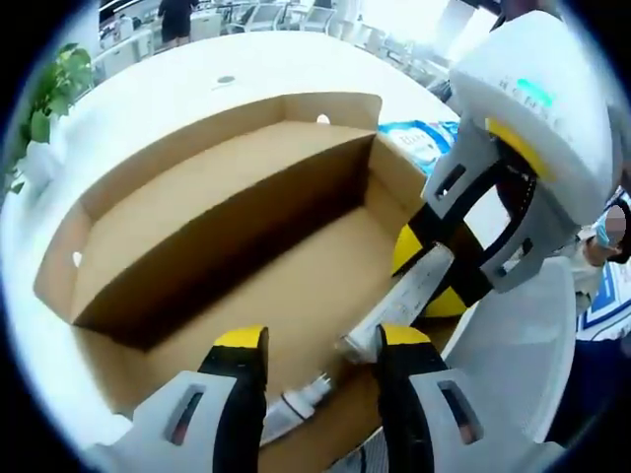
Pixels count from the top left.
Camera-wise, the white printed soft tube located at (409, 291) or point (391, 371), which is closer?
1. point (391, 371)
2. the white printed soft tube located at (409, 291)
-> 1. point (391, 371)
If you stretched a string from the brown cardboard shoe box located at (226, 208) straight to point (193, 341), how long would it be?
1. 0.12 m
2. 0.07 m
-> 1. 0.12 m
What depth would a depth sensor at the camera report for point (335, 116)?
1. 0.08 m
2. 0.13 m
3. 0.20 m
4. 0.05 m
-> 3. 0.20 m
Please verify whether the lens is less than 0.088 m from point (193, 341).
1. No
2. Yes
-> 1. No
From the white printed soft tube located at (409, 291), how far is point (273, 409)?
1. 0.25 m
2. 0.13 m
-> 2. 0.13 m
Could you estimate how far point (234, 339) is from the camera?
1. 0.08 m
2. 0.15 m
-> 1. 0.08 m
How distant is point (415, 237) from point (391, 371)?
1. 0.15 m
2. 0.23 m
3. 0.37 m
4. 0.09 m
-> 4. 0.09 m
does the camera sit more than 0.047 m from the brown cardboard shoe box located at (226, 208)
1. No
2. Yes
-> 2. Yes
